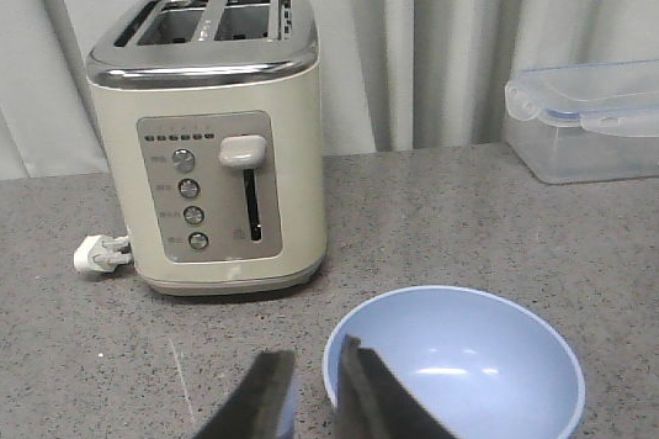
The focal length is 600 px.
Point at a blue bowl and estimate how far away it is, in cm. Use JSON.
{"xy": [488, 368], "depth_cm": 37.3}
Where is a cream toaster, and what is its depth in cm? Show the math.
Position in the image: (203, 79)
Edges: (104, 150), (319, 134)
Apparent span = √((319 − 104)² + (150 − 134)²) = 216 px
True span ≈ 14.1 cm
Distance = focal length × true span ÷ apparent span = 600 × 14.1 ÷ 216 = 39.2 cm
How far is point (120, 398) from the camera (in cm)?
38.9
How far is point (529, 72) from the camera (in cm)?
63.8
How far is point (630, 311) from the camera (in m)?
0.432
